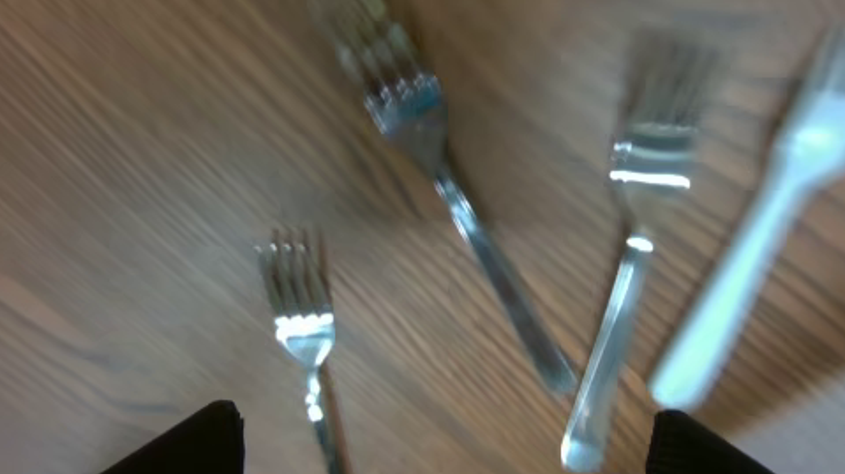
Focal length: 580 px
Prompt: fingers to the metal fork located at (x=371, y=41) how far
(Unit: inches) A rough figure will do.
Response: 6 in

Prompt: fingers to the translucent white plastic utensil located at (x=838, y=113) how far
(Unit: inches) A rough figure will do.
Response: 7 in

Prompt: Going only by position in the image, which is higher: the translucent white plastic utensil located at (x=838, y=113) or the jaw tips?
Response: the translucent white plastic utensil located at (x=838, y=113)

